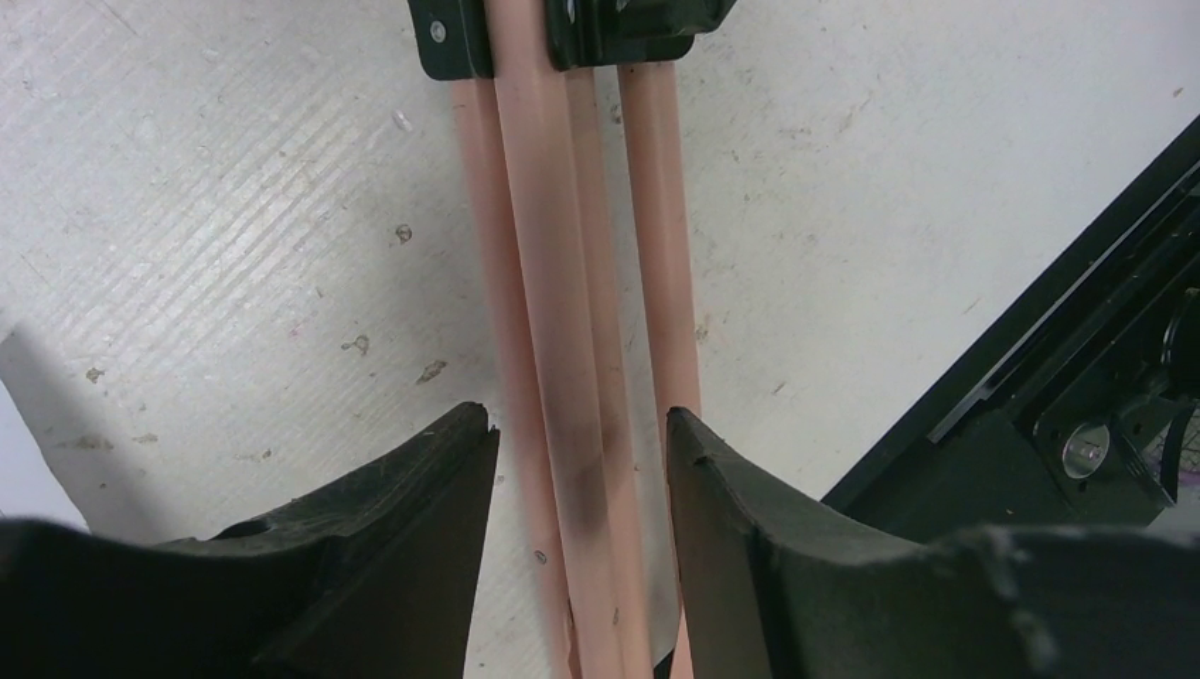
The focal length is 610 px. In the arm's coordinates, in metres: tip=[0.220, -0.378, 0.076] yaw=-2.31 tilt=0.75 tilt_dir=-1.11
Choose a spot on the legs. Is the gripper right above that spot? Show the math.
Legs: pixel (545, 212)
Where the gripper would land: (575, 416)
Gap right in the image ≈ -0.009 m
Gap up in the image ≈ 0.049 m
Image right, in the arm's axes = (cos(yaw), sin(yaw)) = (cos(-2.31), sin(-2.31)) = (-0.674, -0.739)
Image up, in the arm's axes = (-sin(yaw), cos(yaw)) = (0.739, -0.674)
Move = gap right × image right + gap up × image up = -0.009 × (-0.674, -0.739) + 0.049 × (0.739, -0.674) = (0.042, -0.026) m
Goal = tip + move = (0.220, -0.378) + (0.042, -0.026) = (0.262, -0.404) m
Length of the move = √(0.042² + (-0.026)²) = 0.049 m
Lined up (within 0.02 m)? 0.049 ≥ 0.02, so no
